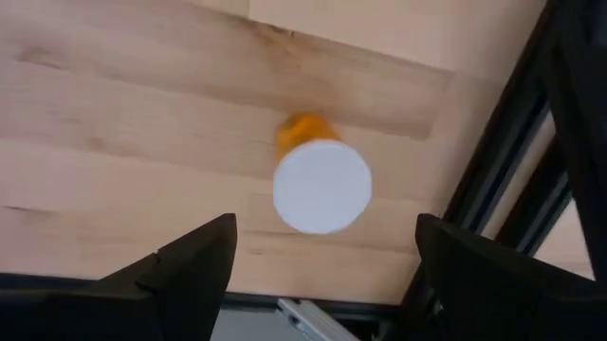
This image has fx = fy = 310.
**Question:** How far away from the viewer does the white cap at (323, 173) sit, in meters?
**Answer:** approximately 0.132 m

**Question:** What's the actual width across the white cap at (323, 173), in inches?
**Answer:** approximately 1.7 in

